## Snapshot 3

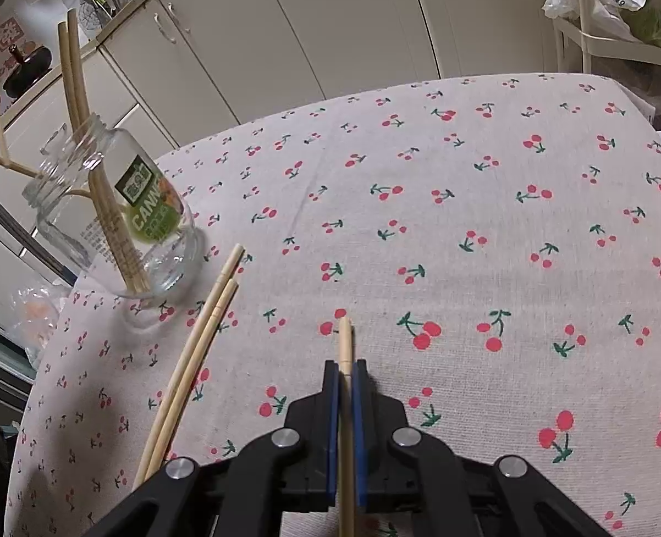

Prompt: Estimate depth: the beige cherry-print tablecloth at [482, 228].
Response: 14.4 cm

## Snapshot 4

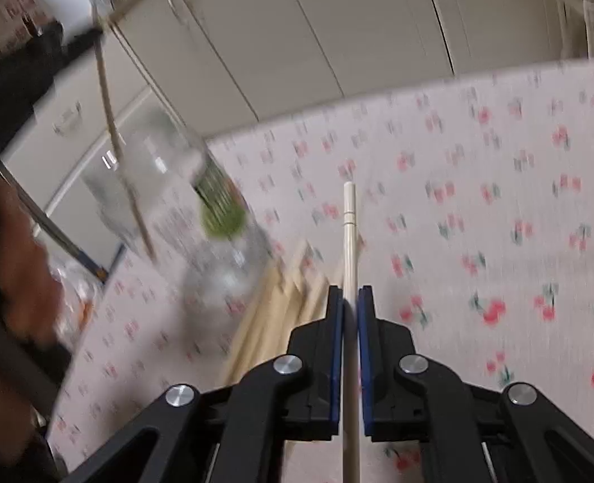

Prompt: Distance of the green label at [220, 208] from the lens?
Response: 20.6 cm

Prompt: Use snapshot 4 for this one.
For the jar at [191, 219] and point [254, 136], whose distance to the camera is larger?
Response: point [254, 136]

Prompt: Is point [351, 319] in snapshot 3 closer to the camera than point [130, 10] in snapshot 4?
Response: yes

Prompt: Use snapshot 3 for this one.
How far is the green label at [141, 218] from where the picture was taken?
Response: 17.0 cm

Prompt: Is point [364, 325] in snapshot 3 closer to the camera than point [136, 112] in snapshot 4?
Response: yes

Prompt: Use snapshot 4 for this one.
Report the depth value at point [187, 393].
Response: 7.3 cm

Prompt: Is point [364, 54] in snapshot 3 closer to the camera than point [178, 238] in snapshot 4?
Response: no

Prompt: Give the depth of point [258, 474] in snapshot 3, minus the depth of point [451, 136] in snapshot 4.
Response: -15.8 cm

